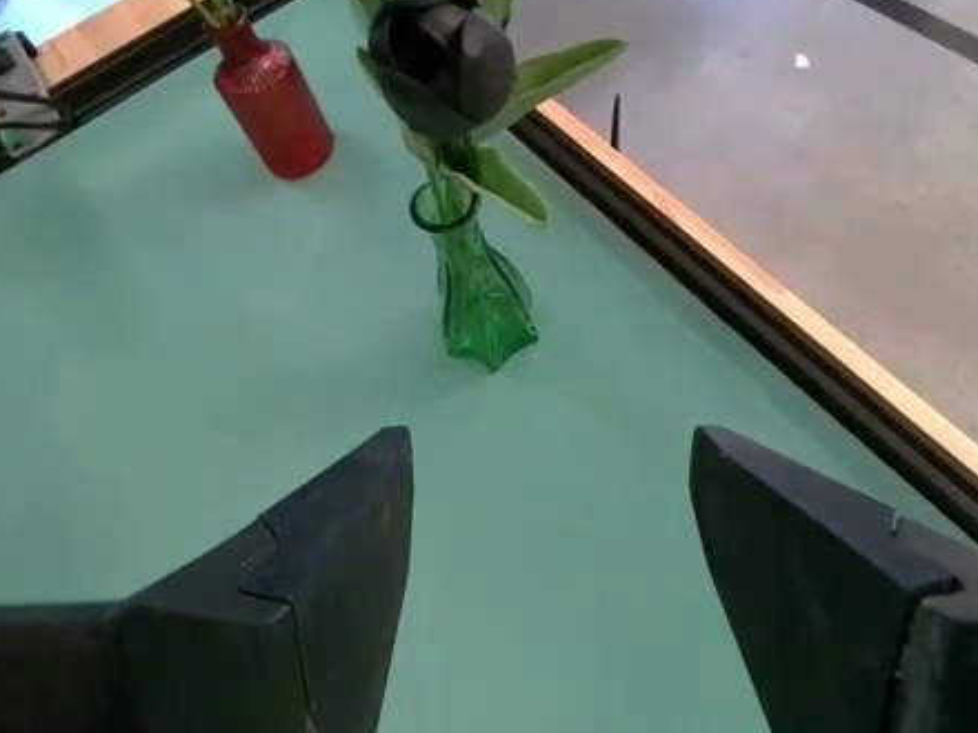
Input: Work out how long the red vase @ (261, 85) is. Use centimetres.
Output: 11.6 cm
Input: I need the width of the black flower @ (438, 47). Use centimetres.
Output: 3.3 cm
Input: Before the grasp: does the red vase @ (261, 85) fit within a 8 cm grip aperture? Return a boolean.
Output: true
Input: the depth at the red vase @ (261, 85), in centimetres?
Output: 49.4 cm
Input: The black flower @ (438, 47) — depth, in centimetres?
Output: 15.1 cm
